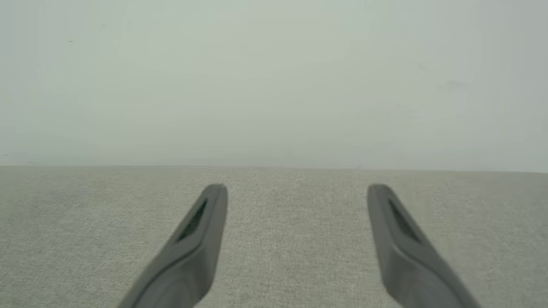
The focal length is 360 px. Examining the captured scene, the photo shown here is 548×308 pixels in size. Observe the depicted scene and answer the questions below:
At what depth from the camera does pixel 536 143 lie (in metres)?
0.565

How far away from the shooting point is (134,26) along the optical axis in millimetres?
613

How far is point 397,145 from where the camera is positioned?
0.615 m

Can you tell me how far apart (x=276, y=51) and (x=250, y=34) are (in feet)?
0.157

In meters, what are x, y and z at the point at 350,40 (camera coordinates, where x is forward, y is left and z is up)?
(0.555, -0.119, 0.177)

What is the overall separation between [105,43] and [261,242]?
1.643 ft

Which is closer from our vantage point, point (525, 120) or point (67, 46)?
point (525, 120)

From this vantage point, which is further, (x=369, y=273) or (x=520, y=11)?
(x=520, y=11)

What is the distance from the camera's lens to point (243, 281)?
28.6 cm

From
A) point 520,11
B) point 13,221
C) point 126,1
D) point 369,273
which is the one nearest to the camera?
point 369,273

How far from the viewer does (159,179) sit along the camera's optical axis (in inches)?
18.62

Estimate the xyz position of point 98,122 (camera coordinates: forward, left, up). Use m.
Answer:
(0.714, 0.347, 0.063)

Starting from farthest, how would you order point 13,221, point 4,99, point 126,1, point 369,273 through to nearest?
point 4,99 → point 126,1 → point 13,221 → point 369,273

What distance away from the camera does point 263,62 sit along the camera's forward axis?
59.6 centimetres

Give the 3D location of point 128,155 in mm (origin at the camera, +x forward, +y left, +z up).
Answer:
(736, 299, -3)

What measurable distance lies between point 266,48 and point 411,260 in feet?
1.803

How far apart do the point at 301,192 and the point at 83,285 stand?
0.234 metres

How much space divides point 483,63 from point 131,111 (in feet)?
2.027

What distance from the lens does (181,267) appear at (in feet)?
0.256

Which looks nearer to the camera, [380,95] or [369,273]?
[369,273]

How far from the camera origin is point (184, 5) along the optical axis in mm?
582

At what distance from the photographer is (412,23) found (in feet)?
1.730

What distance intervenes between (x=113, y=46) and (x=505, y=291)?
66.6cm
